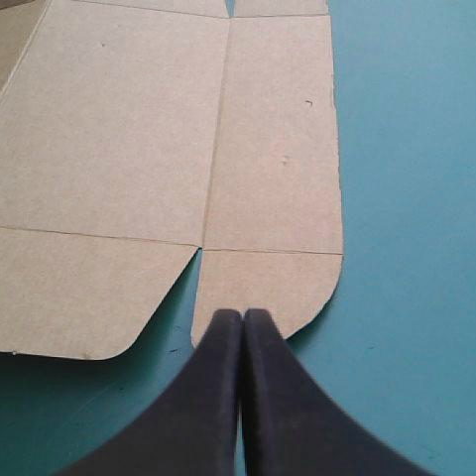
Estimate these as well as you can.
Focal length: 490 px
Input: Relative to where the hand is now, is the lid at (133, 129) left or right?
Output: Left
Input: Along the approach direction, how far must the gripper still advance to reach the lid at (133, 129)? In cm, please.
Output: 31.2 centimeters
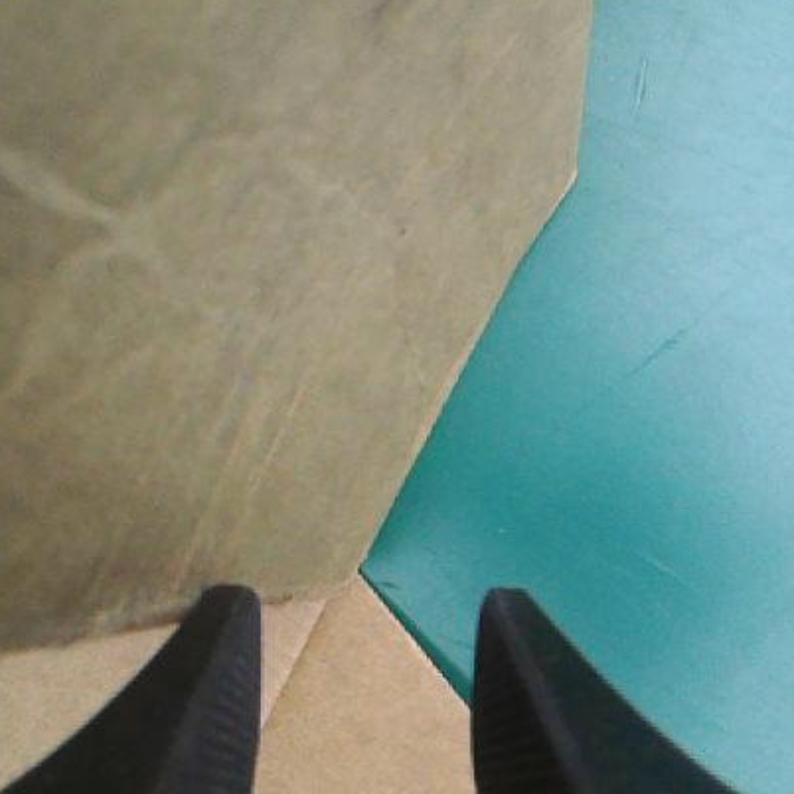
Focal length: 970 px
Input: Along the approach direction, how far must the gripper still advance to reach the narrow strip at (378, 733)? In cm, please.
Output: 7.7 centimeters
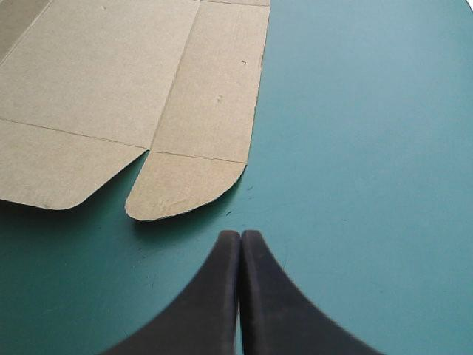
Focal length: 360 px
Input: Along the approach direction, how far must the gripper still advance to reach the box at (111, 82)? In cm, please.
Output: 32.2 centimeters
